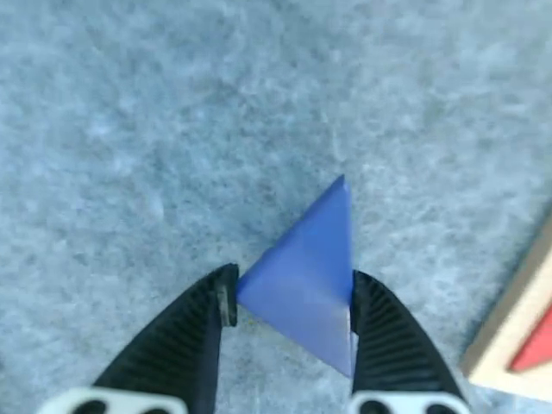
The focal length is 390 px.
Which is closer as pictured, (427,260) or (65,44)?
(65,44)

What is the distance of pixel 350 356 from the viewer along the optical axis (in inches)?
4.74

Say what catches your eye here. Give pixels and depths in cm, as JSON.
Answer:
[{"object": "wooden tray", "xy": [508, 346], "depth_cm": 13.5}, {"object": "blue triangle", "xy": [306, 272], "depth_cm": 11.2}]

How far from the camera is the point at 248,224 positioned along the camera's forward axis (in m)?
0.127

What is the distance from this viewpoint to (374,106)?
0.363ft

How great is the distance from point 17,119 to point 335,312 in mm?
108

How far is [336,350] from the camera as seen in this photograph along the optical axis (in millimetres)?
120

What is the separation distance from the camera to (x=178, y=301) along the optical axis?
103 millimetres

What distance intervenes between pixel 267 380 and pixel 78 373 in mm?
75

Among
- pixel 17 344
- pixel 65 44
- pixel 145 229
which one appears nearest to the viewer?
pixel 65 44

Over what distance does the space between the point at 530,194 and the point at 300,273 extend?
0.075 m

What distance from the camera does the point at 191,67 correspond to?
0.107 metres

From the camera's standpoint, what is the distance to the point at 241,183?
0.121 metres

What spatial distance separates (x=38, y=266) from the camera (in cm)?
13.3

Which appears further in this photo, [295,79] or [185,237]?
[185,237]

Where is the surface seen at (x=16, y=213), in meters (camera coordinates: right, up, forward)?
(-0.086, -0.002, 0.125)

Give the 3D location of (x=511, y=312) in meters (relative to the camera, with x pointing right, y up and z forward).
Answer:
(0.075, -0.035, 0.130)

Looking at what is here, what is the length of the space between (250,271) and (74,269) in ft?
0.210
